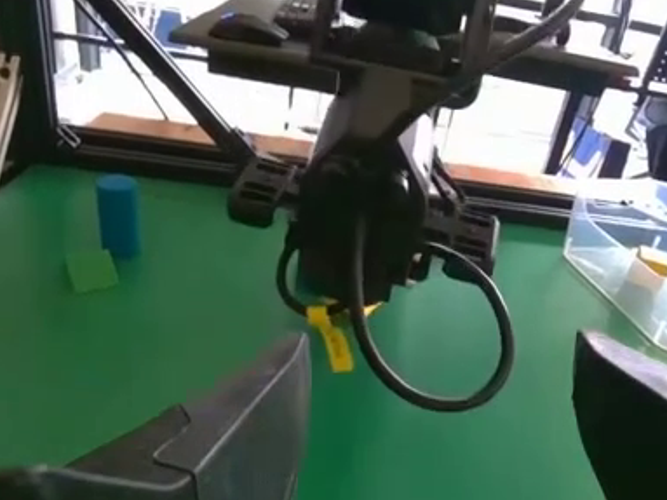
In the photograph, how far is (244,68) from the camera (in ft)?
3.162

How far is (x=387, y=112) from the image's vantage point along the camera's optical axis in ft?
0.792

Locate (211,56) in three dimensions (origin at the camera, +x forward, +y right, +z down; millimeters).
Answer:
(963, -199, -321)

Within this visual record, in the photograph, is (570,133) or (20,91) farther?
(570,133)

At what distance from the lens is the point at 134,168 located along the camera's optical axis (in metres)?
0.615

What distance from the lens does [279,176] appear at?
0.397 metres

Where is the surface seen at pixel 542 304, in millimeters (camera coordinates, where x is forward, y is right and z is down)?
(500, 192, 49)

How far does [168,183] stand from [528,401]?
42.3 cm

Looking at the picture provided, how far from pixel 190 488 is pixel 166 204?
53.7 cm

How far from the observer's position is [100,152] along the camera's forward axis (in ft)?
2.021

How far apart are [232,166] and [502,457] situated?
419 mm

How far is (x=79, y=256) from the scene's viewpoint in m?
0.443

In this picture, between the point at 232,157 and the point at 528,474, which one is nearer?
the point at 528,474

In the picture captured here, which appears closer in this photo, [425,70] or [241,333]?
[425,70]

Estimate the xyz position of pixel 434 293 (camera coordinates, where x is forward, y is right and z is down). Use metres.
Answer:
(0.493, 0.090, 0.038)

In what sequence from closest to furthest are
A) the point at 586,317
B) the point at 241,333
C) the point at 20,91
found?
the point at 241,333, the point at 586,317, the point at 20,91

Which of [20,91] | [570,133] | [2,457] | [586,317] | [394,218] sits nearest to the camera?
[394,218]

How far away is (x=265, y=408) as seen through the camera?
7.9cm

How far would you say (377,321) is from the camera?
44.8 centimetres

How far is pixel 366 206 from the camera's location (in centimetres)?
24.6

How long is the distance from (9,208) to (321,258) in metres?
0.385

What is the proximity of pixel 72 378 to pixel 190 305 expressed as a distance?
0.100m

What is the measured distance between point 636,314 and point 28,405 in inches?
18.56
